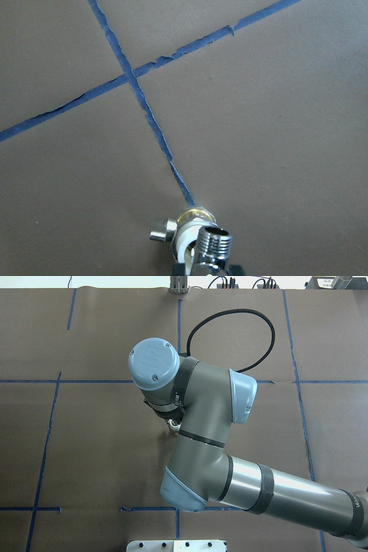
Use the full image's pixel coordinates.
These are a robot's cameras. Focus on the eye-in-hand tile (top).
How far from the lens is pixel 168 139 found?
29.3 centimetres

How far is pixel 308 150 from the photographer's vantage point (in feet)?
0.968

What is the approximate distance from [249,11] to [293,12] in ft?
0.165

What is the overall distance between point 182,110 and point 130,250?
0.160 meters

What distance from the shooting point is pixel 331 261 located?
285 millimetres

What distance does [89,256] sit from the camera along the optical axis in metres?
0.281

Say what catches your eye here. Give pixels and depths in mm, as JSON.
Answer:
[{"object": "pipe", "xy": [214, 244], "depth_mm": 147}]

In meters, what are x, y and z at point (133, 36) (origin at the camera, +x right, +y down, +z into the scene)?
(-0.058, -0.114, 0.302)

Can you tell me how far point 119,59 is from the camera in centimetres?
29.9

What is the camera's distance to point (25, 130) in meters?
0.290

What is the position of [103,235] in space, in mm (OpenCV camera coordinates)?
(-87, 105, 283)

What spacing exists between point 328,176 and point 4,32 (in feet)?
1.304

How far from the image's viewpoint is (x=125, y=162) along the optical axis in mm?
290

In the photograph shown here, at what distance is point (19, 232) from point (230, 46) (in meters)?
0.306

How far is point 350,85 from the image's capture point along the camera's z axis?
0.992 ft
